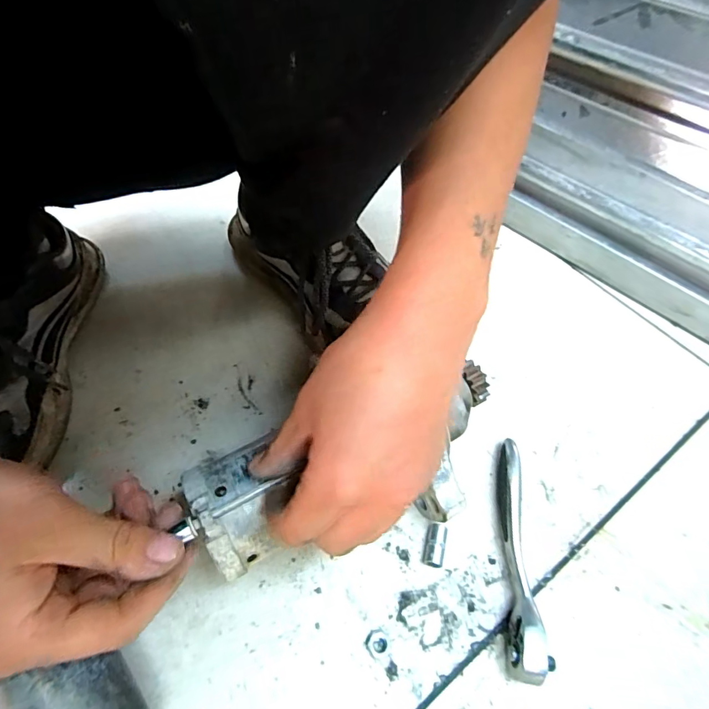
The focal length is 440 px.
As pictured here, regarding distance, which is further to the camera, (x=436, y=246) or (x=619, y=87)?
(x=619, y=87)

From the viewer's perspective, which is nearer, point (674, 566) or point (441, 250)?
point (441, 250)

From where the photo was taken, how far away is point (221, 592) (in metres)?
0.273

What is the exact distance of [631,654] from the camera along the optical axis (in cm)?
26.7

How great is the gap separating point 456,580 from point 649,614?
124 mm

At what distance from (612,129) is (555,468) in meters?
0.312

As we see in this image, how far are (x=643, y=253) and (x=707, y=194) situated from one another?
71 millimetres

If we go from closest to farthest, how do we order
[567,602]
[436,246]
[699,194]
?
[436,246], [567,602], [699,194]

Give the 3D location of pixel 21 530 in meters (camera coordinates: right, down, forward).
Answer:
(-0.133, 0.071, 0.176)

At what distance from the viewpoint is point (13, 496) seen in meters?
0.180

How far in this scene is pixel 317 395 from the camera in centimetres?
19.9

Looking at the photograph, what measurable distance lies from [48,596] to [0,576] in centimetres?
2.0

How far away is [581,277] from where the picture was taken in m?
0.478

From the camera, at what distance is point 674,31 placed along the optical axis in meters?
0.332

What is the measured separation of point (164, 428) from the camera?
336 millimetres

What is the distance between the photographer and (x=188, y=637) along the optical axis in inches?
10.15

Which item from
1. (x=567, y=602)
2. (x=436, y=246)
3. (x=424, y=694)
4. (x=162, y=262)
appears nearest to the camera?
(x=436, y=246)

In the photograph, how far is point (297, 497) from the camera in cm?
18.9

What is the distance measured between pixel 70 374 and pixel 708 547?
49.7cm

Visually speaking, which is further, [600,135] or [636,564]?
[600,135]

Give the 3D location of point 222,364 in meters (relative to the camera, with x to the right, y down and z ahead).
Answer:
(-0.113, 0.008, 0.376)

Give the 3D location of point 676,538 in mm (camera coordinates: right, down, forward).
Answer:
(228, 131, 312)

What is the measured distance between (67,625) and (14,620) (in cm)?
1.9
